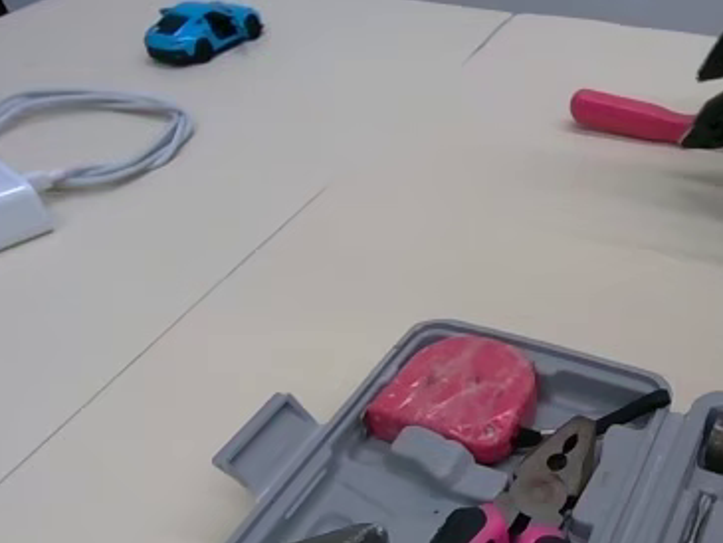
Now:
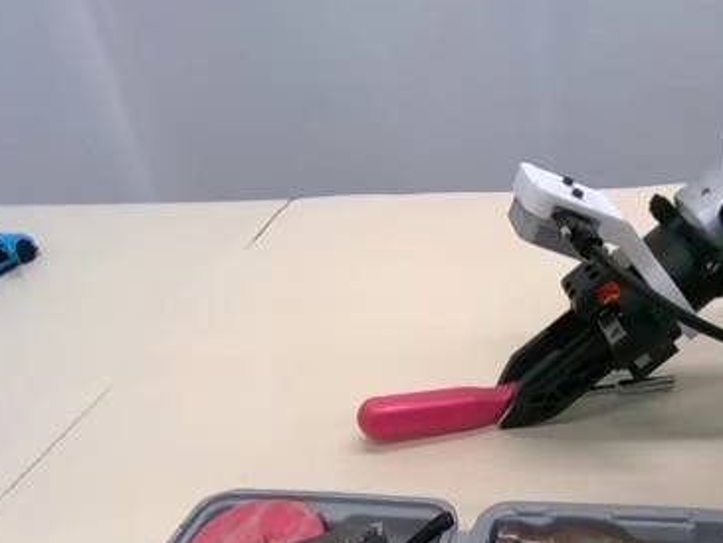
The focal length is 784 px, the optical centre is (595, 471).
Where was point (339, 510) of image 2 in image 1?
[550, 363]
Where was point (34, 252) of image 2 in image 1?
[260, 29]
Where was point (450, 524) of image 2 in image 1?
[666, 402]
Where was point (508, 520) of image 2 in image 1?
out of view
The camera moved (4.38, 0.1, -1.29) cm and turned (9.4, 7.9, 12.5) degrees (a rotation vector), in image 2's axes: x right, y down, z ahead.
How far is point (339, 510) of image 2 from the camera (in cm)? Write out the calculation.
Match in image 1: (550, 363)
Lens distortion: small
Corrected for the turn = (550, 363) rotated by (-9.4, -7.9, -12.5) degrees = (433, 515)
Disparity in x = 433 - 339 = 94 px
Pixels from centre = 433 - 595 = -162 px
Depth = (focal length × move right - pixels from centre × move ahead) / disparity = (784 × 4.38 - (-162) × (-1.29)) / 94 = (3433.92 - 208.98) / 94 = 3224.94 / 94 = 34.3 cm
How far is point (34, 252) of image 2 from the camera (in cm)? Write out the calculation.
Match in image 1: (260, 29)
Lens distortion: too large to triangulate
Depth ≈ 63.7 cm
